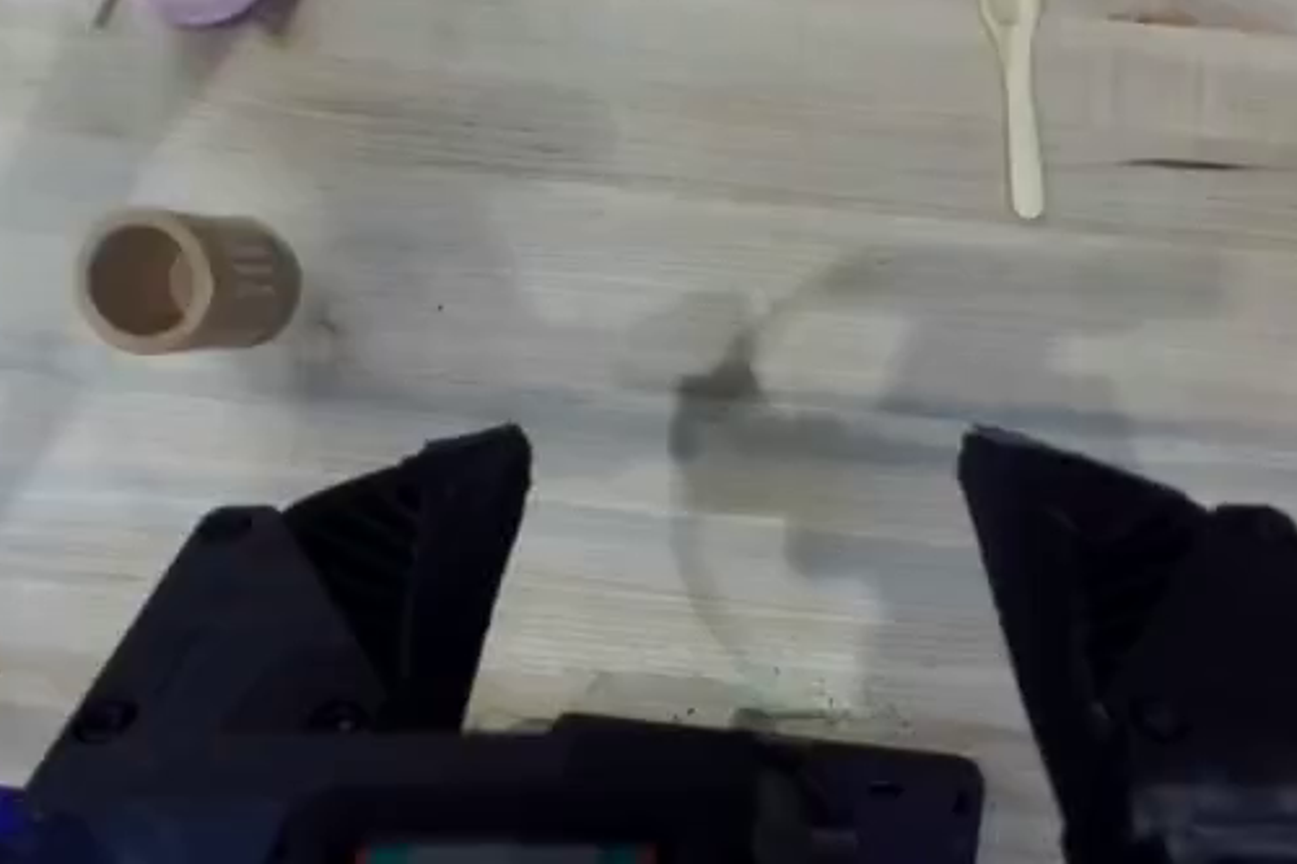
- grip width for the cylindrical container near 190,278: 5.4 centimeters
